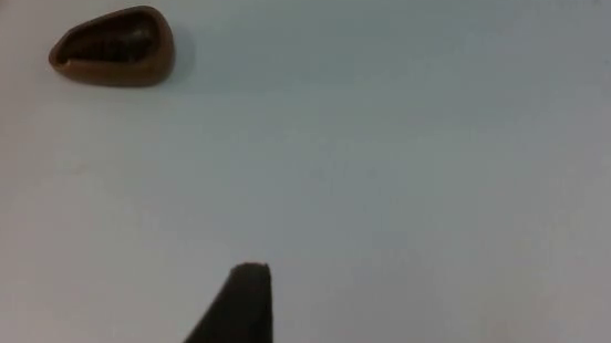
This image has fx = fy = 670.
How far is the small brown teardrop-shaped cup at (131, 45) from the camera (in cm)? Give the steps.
Real size ≈ 9.1 cm
Opposite edges: (54, 45), (174, 45)
Size in the image = 174 - 54 = 120 px
Depth = focal length * real size / size in the image = 670 * 9.1 / 120 = 50.8 cm
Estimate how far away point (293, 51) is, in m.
0.556
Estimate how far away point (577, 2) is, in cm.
58.8
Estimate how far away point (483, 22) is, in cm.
57.3
